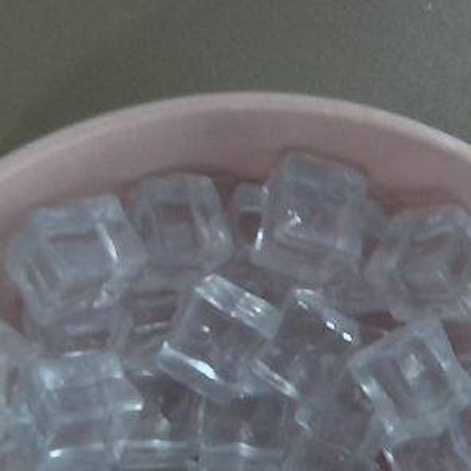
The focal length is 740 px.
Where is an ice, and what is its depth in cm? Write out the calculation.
Position in the image: (75, 255)
Opposite edges: (9, 275), (137, 237)
Apparent size = sqrt((137 - 9)**2 + (275 - 237)**2) = 134 px
Actual size ~ 3.0 cm
Depth = focal length * actual size / apparent size = 740 * 3.0 / 134 = 16.6 cm
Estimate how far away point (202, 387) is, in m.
0.19
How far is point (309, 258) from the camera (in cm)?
17.9
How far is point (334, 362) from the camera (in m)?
0.19
